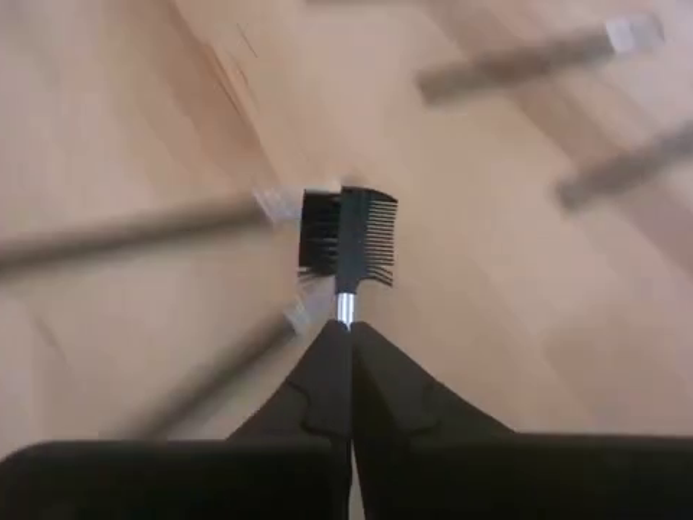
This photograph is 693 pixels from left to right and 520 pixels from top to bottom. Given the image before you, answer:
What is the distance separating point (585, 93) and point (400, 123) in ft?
0.308

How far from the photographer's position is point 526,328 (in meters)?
0.161

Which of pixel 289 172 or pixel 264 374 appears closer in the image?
pixel 264 374

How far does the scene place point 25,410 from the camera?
0.122 metres

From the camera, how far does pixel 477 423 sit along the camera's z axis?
0.064 metres

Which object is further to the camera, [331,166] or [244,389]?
[331,166]

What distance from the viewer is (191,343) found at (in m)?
0.140

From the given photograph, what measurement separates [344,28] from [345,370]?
0.199 meters

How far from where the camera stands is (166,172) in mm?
171

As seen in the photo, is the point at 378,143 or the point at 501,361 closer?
the point at 501,361

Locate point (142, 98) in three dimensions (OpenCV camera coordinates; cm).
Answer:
(-8.5, -6.7, 18.7)

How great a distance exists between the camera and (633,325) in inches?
6.60

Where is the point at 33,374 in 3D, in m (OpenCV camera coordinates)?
(-0.091, 0.033, 0.128)

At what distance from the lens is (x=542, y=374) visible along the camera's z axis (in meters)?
0.153

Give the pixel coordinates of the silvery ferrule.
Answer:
(344, 306)

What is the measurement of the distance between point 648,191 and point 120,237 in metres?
0.206

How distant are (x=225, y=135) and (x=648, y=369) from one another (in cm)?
17.0

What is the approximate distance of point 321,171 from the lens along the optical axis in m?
0.182
